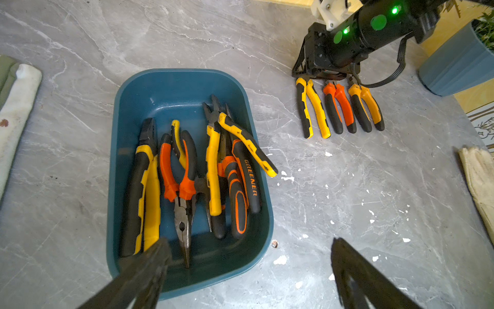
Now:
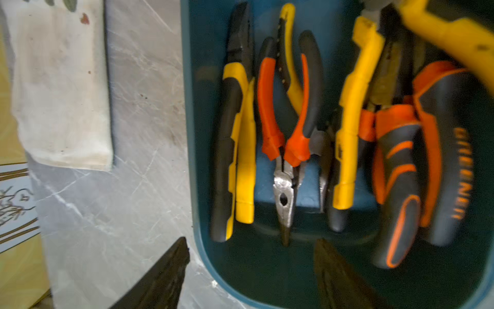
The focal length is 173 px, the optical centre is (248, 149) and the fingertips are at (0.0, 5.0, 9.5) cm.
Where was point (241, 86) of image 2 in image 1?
[148, 156]
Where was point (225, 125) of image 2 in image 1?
[136, 175]
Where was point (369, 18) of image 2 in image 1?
[210, 125]
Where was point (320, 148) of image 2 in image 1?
[202, 188]
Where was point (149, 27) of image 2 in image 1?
[73, 129]
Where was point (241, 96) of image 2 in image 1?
[148, 161]
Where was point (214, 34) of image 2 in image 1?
[131, 132]
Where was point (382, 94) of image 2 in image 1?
[223, 154]
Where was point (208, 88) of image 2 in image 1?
[126, 156]
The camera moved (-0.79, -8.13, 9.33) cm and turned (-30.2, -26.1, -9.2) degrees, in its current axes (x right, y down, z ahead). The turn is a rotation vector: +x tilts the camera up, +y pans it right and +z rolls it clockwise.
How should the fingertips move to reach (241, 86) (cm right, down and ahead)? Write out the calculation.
In image 1: (148, 156)
Lens distortion: small, but non-square pixels can throw off triangulation
Estimated depth: about 12.7 cm
Right of the camera: about -0.5 cm
Down from the camera: about -4.3 cm
Offset = (right, down, depth) - fingertips = (-0.5, -4.3, 12.7) - (0.0, 5.0, 9.5) = (-0.5, -9.3, 3.2) cm
If I closed now, would that point be between the fingertips? no
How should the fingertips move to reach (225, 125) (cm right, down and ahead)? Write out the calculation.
In image 1: (136, 175)
Lens distortion: small
Without the rotation = (136, 175) rotated by (30.2, 26.1, 9.2) degrees = (229, 71)
Disparity in y = 71 - 125 = -54 px
Pixels from centre = 71 - 149 = -78 px
Depth = (focal length * move down - pixels from centre * move ahead) / disparity = (173 * (-8.13) - (-78) * 9.33) / (-54) = (-1406.49 - (-727.74)) / (-54) = -678.75 / (-54) = 12.6 cm
Right of the camera: about -1.7 cm
Down from the camera: about -1.6 cm
Offset = (right, down, depth) - fingertips = (-1.7, -1.6, 12.6) - (0.0, 5.0, 9.5) = (-1.7, -6.6, 3.1) cm
If I closed now, would that point be between the fingertips? no
